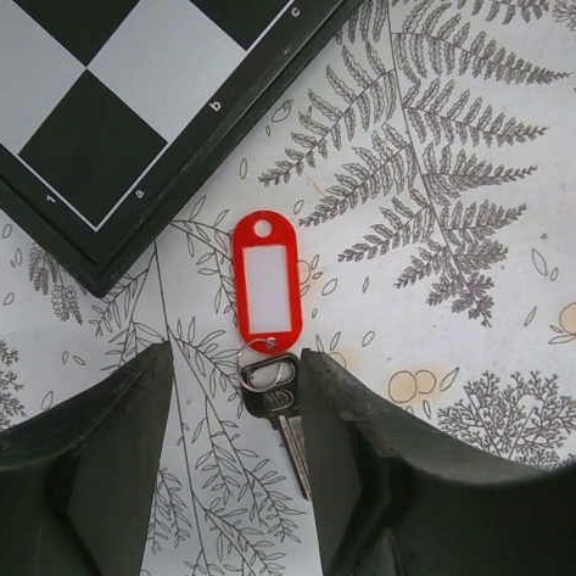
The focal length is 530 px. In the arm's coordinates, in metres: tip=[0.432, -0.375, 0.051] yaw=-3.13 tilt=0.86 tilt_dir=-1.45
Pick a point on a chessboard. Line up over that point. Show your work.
Chessboard: pixel (87, 100)
Spot straight below the gripper: (244, 349)
Offset right in the picture ≈ -0.047 m
Offset up in the picture ≈ 0.080 m
Picture right, in the arm's axes = (cos(yaw), sin(yaw)) = (cos(-3.13), sin(-3.13)) = (-1.000, -0.012)
Picture up, in the arm's axes = (-sin(yaw), cos(yaw)) = (0.012, -1.000)
Move = offset right × picture right + offset up × picture up = -0.047 × (-1.000, -0.012) + 0.080 × (0.012, -1.000) = (0.048, -0.079) m
Target = tip + move = (0.432, -0.375) + (0.048, -0.079) = (0.480, -0.454) m
Length of the move = √(0.048² + (-0.079)²) = 0.092 m
Lined up before the move (within 0.02 m)? 0.092 ≥ 0.02, so no
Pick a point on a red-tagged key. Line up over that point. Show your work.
Red-tagged key: pixel (263, 236)
Spot straight below the gripper: (244, 349)
Offset right in the picture ≈ 0.007 m
Offset up in the picture ≈ 0.039 m
Picture right, in the arm's axes = (cos(yaw), sin(yaw)) = (cos(-3.13), sin(-3.13)) = (-1.000, -0.012)
Picture up, in the arm's axes = (-sin(yaw), cos(yaw)) = (0.012, -1.000)
Move = offset right × picture right + offset up × picture up = 0.007 × (-1.000, -0.012) + 0.039 × (0.012, -1.000) = (-0.007, -0.039) m
Target = tip + move = (0.432, -0.375) + (-0.007, -0.039) = (0.425, -0.414) m
Length of the move = √((-0.007)² + (-0.039)²) = 0.040 m
Lined up before the move (within 0.02 m)? 0.040 ≥ 0.02, so no
